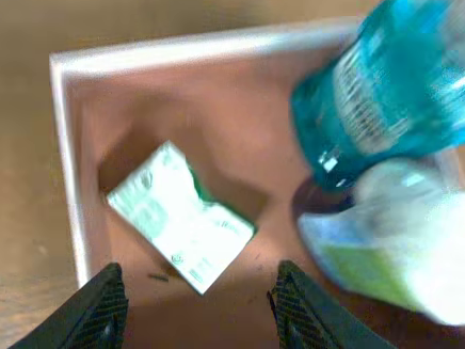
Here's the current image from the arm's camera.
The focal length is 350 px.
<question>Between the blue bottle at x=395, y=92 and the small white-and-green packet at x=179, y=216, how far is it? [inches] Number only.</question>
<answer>5.4</answer>
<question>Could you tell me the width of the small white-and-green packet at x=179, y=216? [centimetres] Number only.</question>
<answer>4.7</answer>
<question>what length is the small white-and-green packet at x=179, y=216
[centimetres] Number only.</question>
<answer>8.4</answer>
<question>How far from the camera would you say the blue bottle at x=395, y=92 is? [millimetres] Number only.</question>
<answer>161</answer>
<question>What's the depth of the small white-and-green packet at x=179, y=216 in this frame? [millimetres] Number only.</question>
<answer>219</answer>
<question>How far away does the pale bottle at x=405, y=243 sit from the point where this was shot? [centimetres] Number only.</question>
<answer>15.1</answer>
